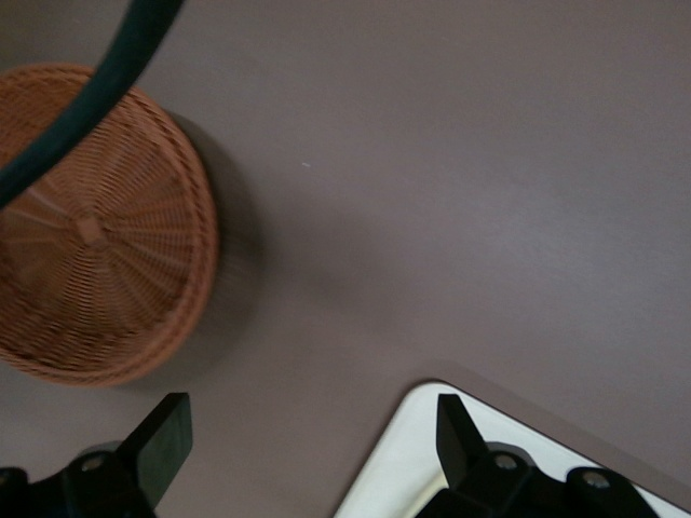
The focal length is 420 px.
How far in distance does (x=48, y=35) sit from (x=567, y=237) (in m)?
0.532

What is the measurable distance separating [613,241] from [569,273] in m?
0.046

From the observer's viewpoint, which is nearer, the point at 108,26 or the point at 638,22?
the point at 638,22

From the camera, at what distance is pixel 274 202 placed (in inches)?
15.84

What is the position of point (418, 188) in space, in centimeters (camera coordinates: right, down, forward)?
(6.4, -7.0, 38.4)

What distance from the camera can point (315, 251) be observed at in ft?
1.326

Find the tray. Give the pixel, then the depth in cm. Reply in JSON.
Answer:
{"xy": [406, 463], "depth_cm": 41.8}

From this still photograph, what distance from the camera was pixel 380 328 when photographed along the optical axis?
406 millimetres

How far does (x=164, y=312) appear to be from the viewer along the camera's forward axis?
16.36 inches

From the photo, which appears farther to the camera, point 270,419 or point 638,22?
point 270,419

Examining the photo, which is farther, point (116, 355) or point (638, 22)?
point (116, 355)

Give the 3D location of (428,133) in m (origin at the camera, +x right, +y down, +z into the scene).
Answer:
(0.072, -0.118, 0.377)

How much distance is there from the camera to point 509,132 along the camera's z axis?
368 mm

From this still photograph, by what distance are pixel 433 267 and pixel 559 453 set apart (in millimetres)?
217

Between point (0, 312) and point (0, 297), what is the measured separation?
0.053 ft

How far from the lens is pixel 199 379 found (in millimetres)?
438

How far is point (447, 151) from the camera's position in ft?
1.235

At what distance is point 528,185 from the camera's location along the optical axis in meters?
0.372
